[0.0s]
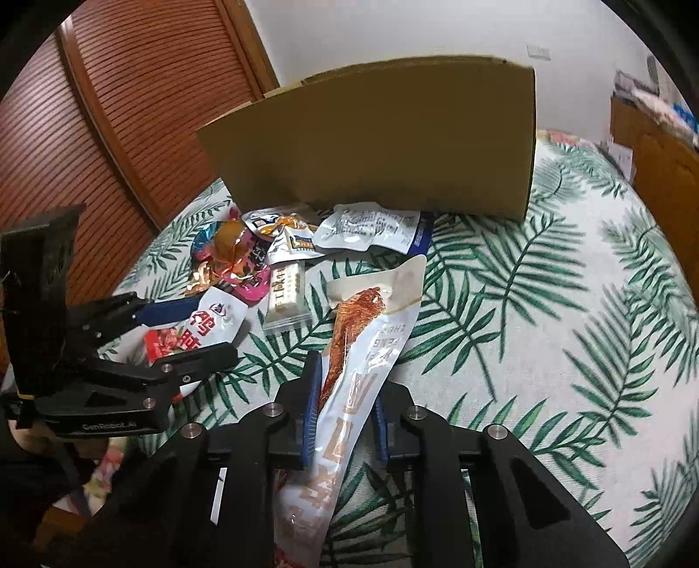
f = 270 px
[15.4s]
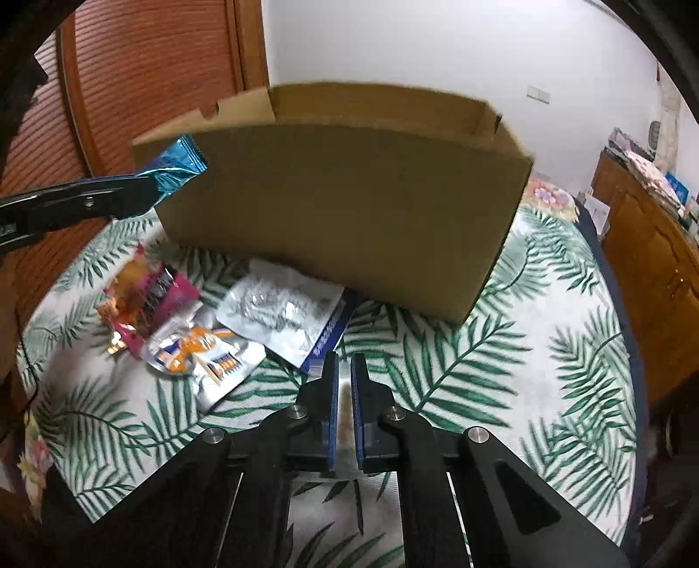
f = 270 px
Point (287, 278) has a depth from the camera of 7.6 inches.
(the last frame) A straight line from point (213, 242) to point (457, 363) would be 8.7 inches long.
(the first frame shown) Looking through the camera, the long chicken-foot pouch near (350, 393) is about 4.0 inches away.
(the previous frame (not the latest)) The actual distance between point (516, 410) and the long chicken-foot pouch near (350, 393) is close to 3.3 inches.
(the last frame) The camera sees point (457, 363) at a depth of 6.2 inches.
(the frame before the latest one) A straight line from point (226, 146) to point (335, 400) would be 10.0 inches long.
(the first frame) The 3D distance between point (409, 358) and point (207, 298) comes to 6.3 inches.
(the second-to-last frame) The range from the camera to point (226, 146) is 8.9 inches.
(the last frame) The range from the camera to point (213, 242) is 8.7 inches.
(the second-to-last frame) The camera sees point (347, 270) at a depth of 7.6 inches.
